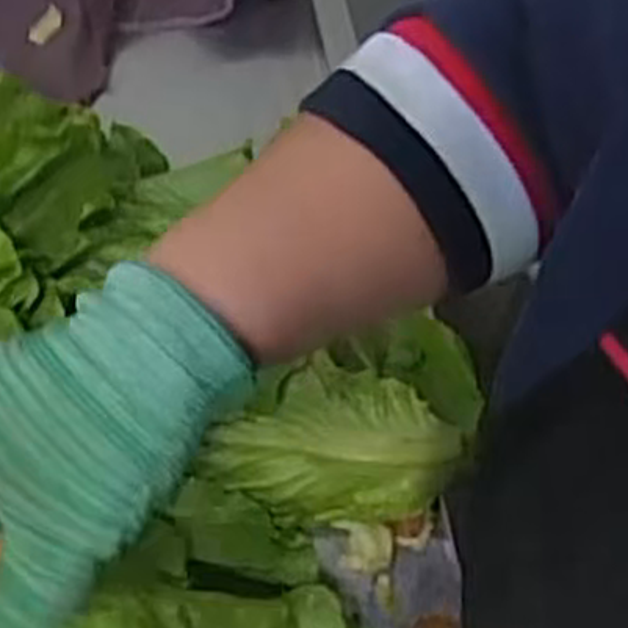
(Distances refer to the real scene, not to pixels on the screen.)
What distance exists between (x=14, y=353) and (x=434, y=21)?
0.557 feet

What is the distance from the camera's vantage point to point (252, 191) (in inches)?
13.84

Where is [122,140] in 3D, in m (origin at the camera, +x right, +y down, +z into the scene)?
(-0.097, -0.088, 0.593)

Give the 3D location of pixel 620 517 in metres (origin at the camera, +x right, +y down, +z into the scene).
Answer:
(0.071, 0.047, 0.288)

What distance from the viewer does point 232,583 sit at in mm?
489

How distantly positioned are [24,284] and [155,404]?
18.4 cm

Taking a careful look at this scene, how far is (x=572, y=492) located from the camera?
300 mm

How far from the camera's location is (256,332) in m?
0.348

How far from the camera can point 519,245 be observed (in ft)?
1.281

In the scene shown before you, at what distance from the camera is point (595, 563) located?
0.960 ft

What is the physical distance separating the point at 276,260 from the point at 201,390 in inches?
1.89

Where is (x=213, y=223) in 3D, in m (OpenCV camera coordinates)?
(-0.030, -0.027, 0.349)

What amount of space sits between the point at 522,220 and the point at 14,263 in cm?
20.1

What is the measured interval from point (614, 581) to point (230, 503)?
0.241m

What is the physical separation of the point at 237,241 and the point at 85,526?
0.299 feet

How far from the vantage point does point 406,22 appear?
0.378 meters

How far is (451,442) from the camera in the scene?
51.1 centimetres

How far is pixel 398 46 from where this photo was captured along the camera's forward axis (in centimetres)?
37.4
